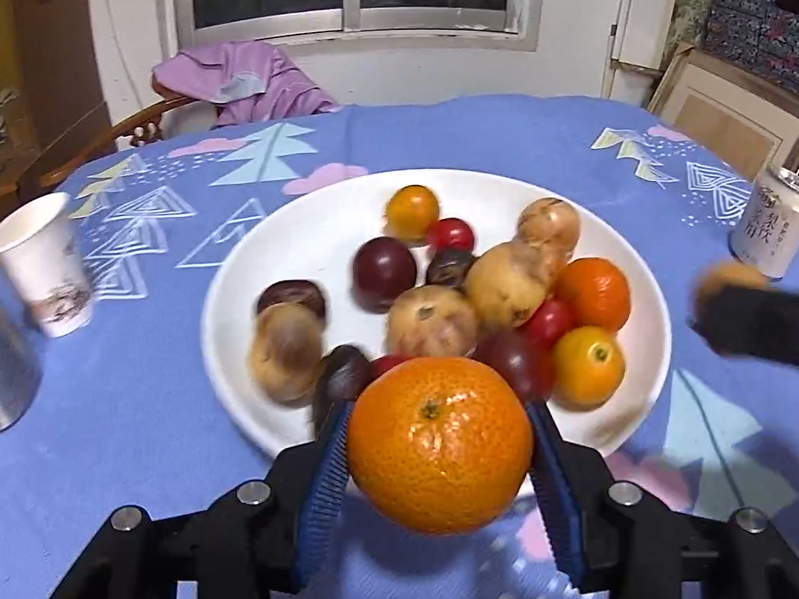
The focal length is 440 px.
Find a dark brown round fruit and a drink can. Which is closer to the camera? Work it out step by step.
Dark brown round fruit: at (382, 264), depth ≈ 24.0 cm
Drink can: at (768, 235), depth ≈ 29.8 cm
Depths: 24.0 < 29.8
Closer to the camera: dark brown round fruit
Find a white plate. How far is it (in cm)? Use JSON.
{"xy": [315, 235], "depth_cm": 29.5}
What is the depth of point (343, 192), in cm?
31.1
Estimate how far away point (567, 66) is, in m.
1.310
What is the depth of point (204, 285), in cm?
27.5
